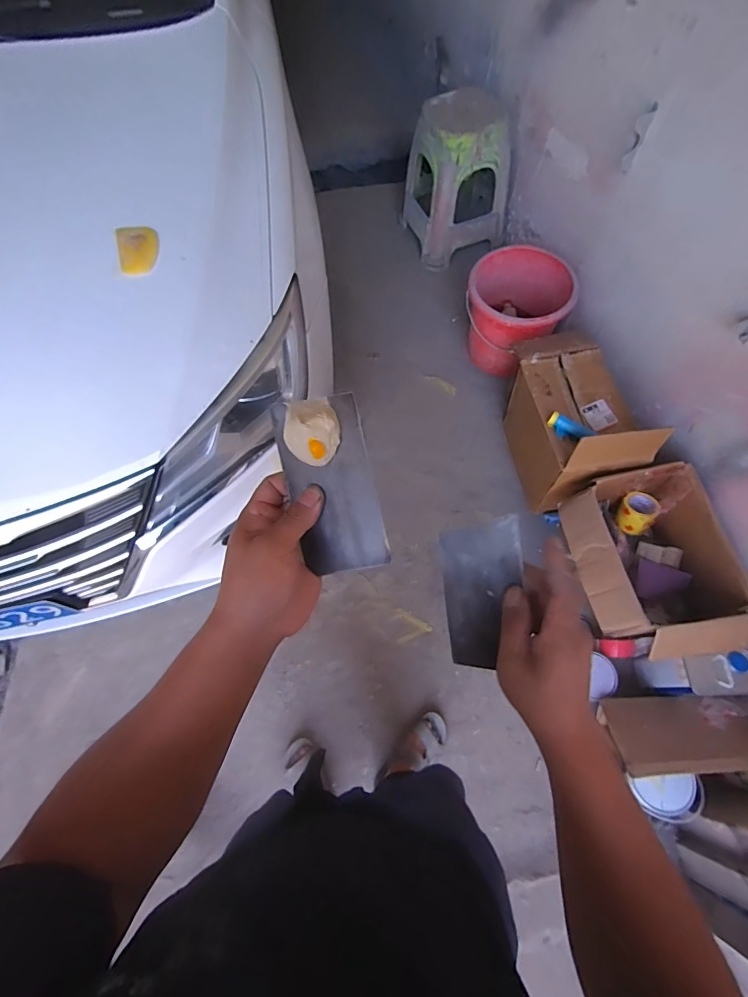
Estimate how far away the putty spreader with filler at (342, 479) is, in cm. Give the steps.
Endpoints: (311, 399), (349, 570)
Physical span ≈ 13.1 cm
Span in the image = √((349 − 311)² + (570 − 399)²) = 175 px
Focal length ≈ 440 px
Distance from the camera = focal length × physical span ÷ span in the image = 440 × 13.1 ÷ 175 = 32.9 cm
